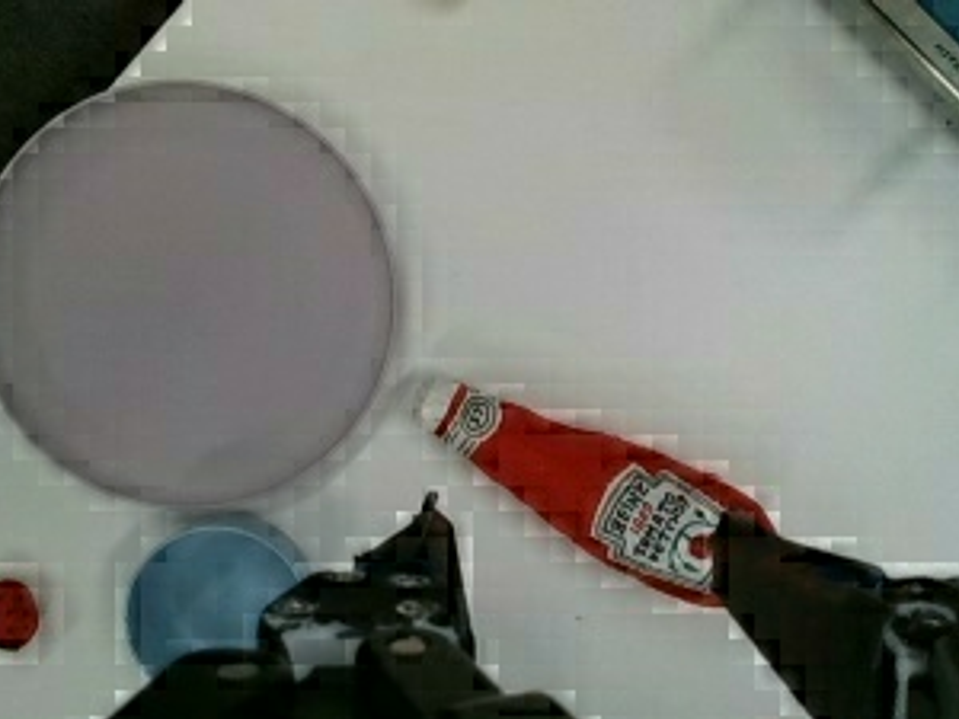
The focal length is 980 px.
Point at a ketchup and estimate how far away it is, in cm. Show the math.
Position in the image: (640, 506)
Opposite edges: (560, 532), (609, 435)
Size in pixels = √((609 - 560)² + (532 - 435)²) = 109 px
True size ≈ 6.4 cm
Depth = focal length × true size / size in pixels = 980 × 6.4 / 109 = 57.5 cm
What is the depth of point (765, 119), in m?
0.625
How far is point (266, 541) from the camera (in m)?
0.574
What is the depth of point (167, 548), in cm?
56.7
